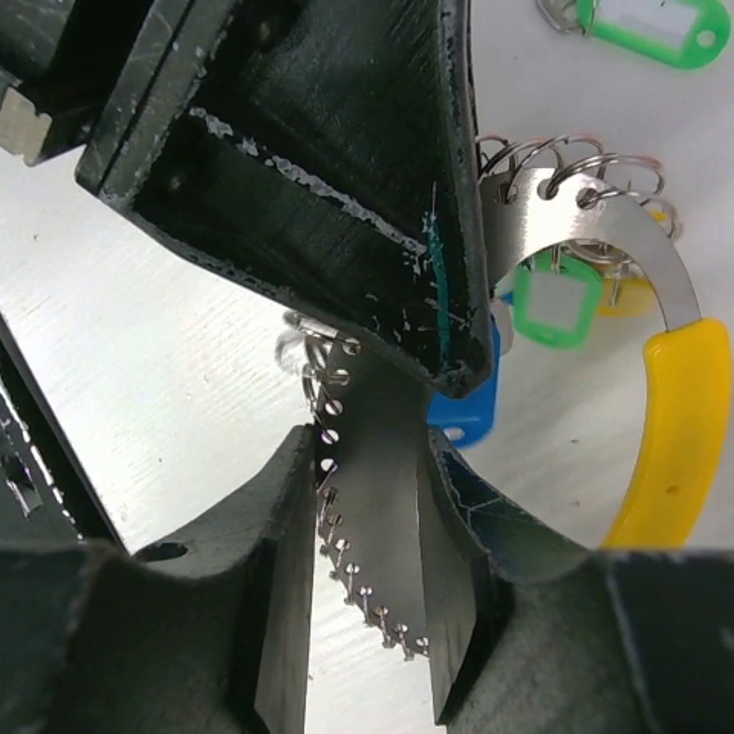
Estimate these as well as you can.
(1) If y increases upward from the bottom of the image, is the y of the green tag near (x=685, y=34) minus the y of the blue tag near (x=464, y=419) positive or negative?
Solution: Positive
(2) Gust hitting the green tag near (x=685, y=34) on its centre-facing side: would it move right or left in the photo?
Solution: Right
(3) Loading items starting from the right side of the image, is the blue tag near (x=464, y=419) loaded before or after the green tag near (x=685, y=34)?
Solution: After
